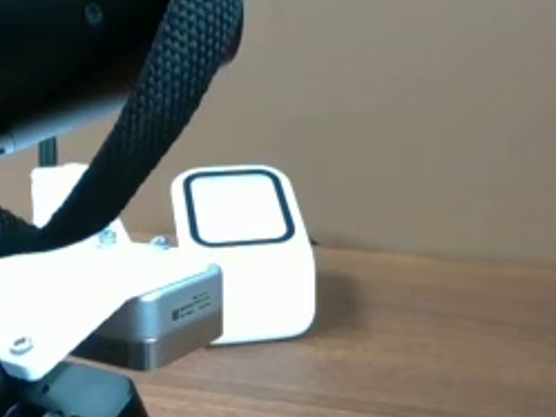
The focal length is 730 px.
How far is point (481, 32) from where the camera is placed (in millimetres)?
549

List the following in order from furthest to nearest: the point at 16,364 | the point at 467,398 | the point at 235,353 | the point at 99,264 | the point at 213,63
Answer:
the point at 235,353
the point at 467,398
the point at 99,264
the point at 16,364
the point at 213,63

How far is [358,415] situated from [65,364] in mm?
279

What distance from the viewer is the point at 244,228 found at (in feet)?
1.639

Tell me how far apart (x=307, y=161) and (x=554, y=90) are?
0.203m

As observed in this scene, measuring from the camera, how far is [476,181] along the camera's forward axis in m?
0.591

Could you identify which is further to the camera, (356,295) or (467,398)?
(356,295)

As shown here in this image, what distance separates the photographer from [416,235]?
61.9 cm

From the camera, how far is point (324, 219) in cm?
63.2

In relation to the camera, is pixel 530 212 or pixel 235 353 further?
pixel 530 212

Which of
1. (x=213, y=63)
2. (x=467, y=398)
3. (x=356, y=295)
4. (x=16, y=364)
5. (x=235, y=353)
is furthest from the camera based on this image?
(x=356, y=295)

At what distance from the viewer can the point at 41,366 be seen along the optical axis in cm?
15.4

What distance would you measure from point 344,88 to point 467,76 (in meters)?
0.096

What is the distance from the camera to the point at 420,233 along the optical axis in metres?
0.618

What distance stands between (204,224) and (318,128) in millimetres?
153

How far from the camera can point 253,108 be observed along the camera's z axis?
609 millimetres

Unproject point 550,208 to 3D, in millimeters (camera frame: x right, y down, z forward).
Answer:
(222, 0, 586)

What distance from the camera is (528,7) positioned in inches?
21.09

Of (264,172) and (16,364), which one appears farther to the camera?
(264,172)

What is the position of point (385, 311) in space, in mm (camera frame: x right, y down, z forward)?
(79, 76, 526)

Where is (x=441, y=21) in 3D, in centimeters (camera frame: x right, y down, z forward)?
(12.3, -14.0, 55.3)

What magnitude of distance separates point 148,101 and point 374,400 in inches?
13.63

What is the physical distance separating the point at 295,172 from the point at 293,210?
107 mm
